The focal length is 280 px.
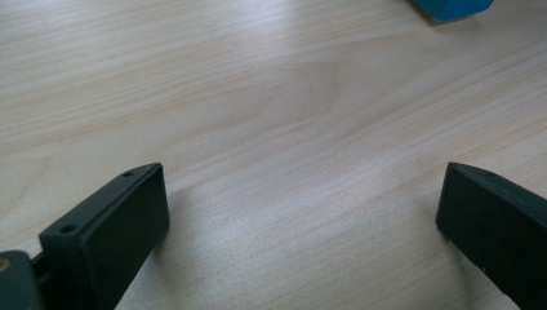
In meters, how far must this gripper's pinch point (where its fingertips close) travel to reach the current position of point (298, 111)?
0.027

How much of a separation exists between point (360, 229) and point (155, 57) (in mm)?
119

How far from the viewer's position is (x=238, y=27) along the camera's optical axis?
143 millimetres

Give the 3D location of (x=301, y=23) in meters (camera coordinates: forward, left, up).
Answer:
(0.144, -0.014, 0.068)

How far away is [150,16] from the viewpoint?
14.7 cm

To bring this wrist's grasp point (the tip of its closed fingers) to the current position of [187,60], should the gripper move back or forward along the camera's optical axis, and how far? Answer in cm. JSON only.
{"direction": "forward", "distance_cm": 1.9}

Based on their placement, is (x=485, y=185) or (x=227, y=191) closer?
(x=485, y=185)

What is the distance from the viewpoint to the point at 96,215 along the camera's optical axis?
60 mm

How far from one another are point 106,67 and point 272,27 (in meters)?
0.083

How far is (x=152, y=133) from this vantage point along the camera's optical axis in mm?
114

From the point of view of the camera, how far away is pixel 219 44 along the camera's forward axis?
137 mm

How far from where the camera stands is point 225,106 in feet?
0.395

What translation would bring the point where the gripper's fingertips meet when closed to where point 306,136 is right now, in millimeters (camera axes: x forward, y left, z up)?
(0, -4, 15)

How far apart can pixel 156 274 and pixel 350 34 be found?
0.135 meters

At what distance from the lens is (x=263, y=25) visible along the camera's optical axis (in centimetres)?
14.3

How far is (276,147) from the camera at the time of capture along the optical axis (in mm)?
111

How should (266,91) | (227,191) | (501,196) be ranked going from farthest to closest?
(266,91) → (227,191) → (501,196)

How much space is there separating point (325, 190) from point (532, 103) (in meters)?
0.101

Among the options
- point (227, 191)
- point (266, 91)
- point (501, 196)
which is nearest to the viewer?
point (501, 196)

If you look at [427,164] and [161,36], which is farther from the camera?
[161,36]

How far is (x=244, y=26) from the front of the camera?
0.143m

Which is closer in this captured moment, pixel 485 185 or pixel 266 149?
pixel 485 185

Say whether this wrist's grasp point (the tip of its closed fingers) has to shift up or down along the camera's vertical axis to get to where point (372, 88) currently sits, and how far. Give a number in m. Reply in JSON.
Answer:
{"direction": "up", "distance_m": 0.037}

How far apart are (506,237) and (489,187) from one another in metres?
0.012

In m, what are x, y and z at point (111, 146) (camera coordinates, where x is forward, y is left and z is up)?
(0.112, 0.065, 0.003)

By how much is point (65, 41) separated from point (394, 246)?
0.572 feet

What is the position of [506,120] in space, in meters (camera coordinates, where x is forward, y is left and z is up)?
(0.117, -0.098, 0.014)
